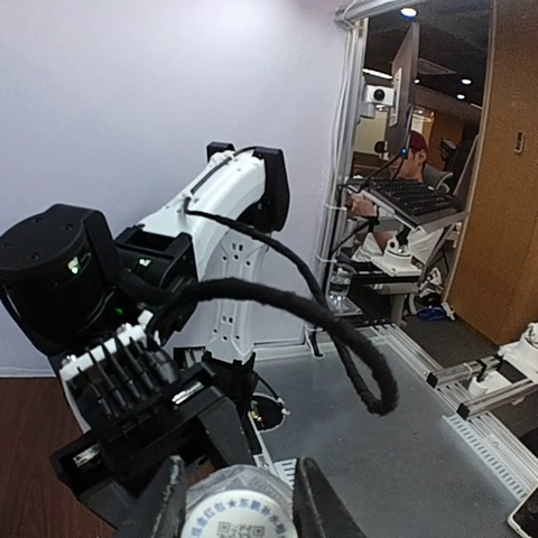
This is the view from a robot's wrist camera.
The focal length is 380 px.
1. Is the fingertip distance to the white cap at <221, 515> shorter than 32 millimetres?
yep
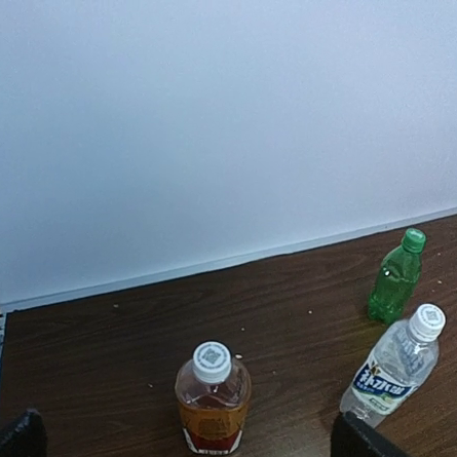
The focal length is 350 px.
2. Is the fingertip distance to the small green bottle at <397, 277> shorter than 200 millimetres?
nope
